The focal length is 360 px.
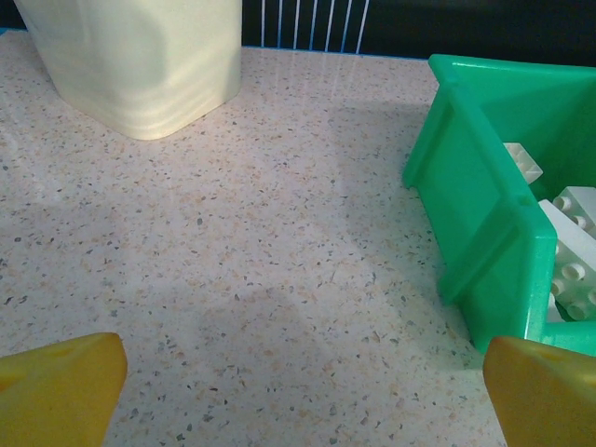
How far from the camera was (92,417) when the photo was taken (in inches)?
3.18

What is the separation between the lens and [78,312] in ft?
0.577

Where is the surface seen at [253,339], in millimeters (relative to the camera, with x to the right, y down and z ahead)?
(-21, 56, 175)

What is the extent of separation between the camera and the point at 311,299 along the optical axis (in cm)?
19.3

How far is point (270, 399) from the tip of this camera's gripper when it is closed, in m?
0.079

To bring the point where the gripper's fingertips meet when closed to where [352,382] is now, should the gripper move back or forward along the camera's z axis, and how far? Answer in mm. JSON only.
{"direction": "forward", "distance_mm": 73}

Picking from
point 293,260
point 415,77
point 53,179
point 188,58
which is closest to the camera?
point 293,260

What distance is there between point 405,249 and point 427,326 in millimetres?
50

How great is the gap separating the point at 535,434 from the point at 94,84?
0.297 meters

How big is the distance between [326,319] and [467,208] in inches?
3.64

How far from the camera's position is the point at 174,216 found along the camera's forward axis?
222mm

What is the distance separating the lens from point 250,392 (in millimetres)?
160

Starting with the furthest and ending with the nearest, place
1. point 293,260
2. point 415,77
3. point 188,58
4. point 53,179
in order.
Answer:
point 415,77 → point 188,58 → point 53,179 → point 293,260

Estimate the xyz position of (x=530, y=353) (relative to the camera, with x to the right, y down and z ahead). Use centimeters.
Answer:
(5.0, 2.8, 7.7)

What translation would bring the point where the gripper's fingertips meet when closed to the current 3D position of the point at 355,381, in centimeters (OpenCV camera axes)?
(2.5, 3.9, 7.4)

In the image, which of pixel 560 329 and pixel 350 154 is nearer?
pixel 560 329

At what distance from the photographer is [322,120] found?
305mm

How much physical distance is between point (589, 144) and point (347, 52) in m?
0.276

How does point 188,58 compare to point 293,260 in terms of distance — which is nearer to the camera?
point 293,260

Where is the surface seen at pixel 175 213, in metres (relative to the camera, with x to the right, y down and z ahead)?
(-0.075, -0.006, 0.223)

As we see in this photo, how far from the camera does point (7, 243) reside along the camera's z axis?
198 mm

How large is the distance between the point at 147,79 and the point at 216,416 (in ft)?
0.687

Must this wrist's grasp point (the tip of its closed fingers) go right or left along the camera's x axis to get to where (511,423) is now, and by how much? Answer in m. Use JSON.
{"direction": "right", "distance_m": 0.047}

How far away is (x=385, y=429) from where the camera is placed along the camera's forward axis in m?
0.154

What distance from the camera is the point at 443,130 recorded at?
20.9cm
